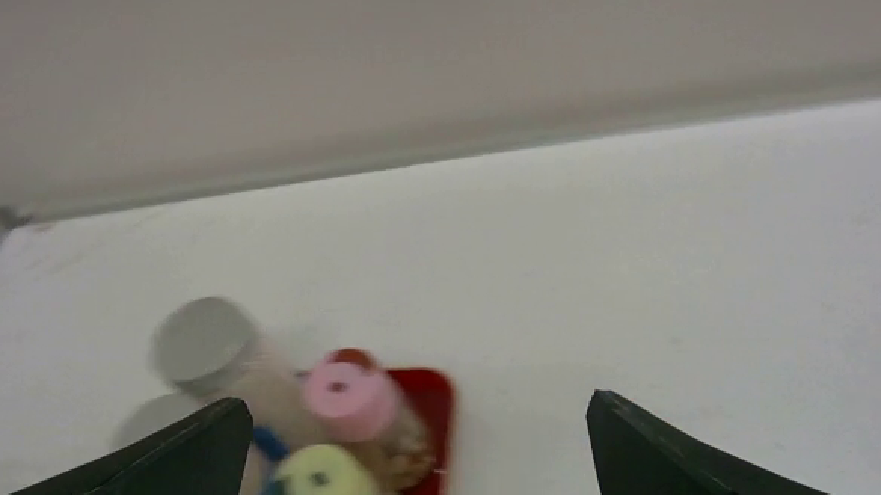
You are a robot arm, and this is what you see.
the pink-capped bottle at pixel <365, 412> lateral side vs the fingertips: Left
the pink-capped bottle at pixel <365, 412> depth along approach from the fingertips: 4 inches
